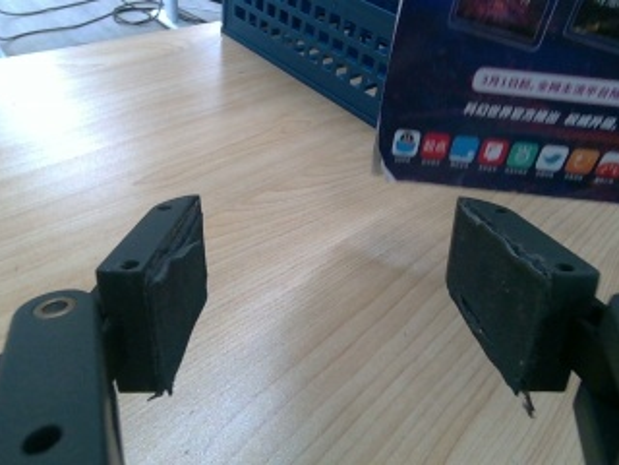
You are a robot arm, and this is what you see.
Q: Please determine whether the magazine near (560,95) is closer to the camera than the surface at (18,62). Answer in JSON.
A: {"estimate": true}
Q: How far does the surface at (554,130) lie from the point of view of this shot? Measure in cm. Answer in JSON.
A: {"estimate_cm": 19.9}
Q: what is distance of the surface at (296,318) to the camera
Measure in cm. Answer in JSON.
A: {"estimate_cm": 21.9}
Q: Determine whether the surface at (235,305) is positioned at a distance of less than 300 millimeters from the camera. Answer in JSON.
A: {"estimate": true}
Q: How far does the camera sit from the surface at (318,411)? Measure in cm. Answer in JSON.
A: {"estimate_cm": 18.7}
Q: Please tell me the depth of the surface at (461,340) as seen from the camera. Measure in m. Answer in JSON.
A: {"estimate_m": 0.225}
